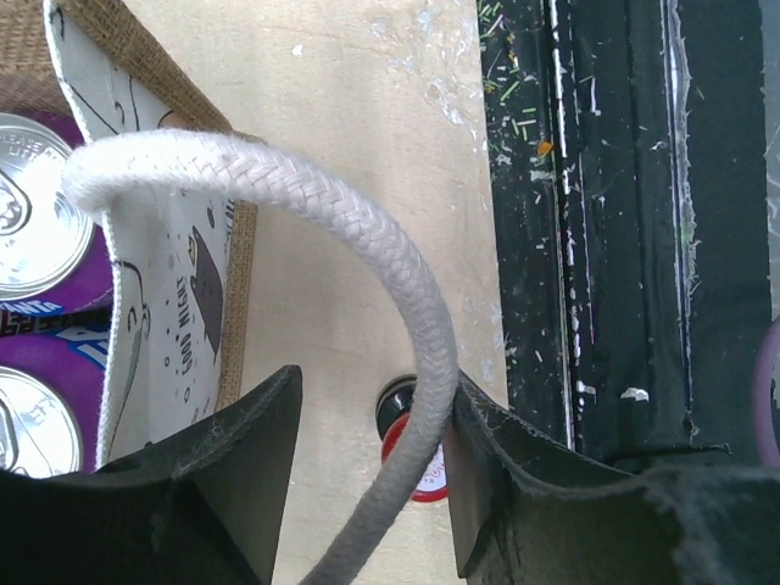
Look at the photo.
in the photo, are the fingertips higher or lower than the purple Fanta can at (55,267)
lower
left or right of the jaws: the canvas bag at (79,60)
left
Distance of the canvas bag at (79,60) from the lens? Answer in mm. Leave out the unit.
102
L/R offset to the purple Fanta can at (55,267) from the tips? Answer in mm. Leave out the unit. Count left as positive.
+92
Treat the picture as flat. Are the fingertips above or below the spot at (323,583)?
above
